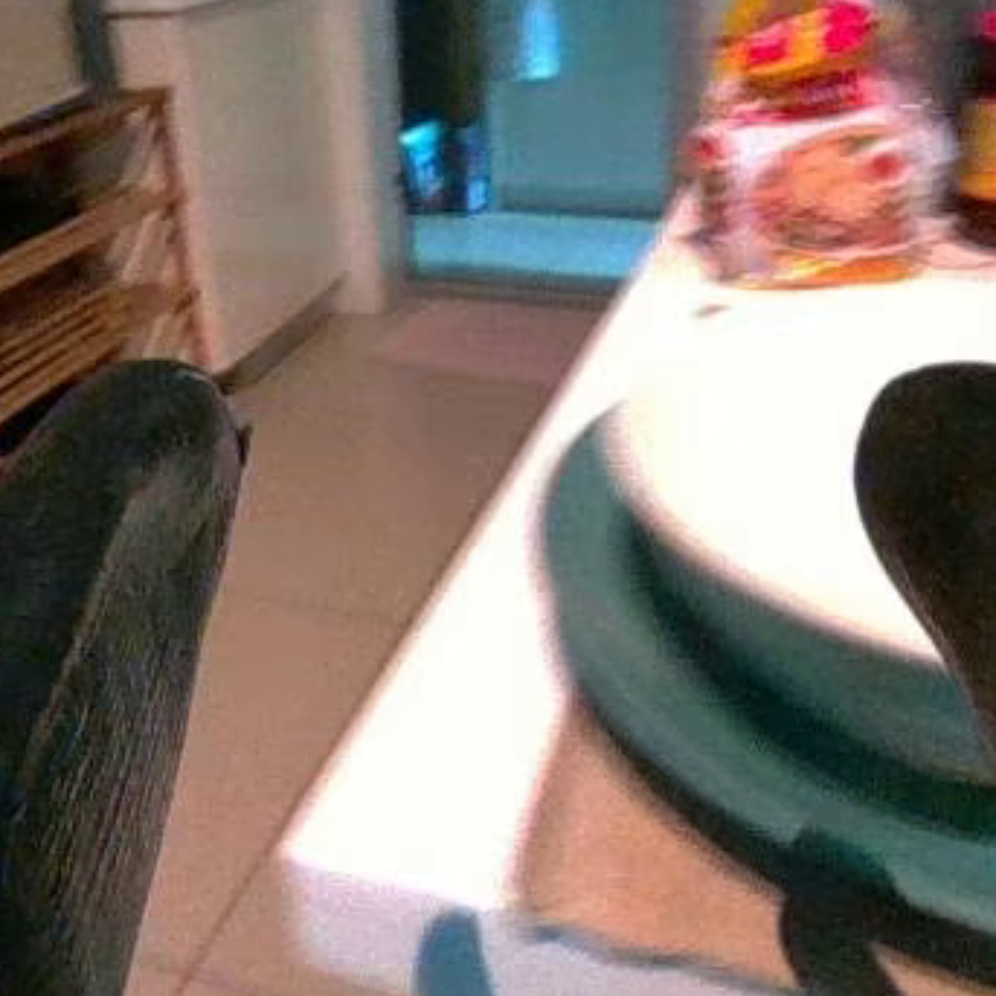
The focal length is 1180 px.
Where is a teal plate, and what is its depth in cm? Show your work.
Position in the image: (768, 770)
Opposite edges: (547, 534), (991, 936)
Apparent size = sqrt((991 - 547)^2 + (936 - 534)^2) = 599 px
Actual size: about 12.4 cm
Depth = focal length * actual size / apparent size = 1180 * 12.4 / 599 = 24.4 cm
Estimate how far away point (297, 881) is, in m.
0.235
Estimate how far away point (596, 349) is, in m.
0.459
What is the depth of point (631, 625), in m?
0.264
